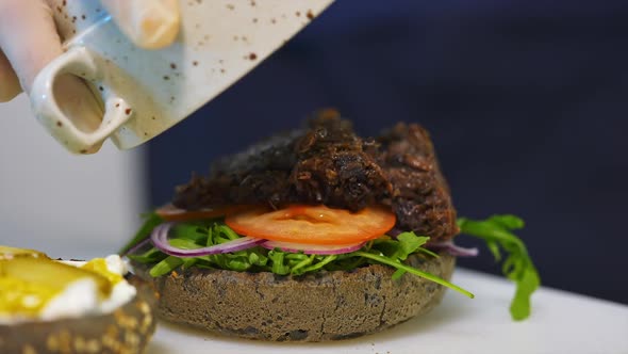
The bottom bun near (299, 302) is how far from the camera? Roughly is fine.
38 cm.
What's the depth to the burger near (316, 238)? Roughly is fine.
38 cm.
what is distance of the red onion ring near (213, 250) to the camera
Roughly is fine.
38 cm.
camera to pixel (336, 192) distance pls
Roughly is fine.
39 cm.
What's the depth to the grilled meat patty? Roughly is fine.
38 cm.
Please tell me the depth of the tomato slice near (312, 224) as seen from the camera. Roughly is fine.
39 cm.
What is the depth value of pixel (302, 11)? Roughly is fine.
33 cm.
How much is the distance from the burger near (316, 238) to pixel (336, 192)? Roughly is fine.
2 cm.
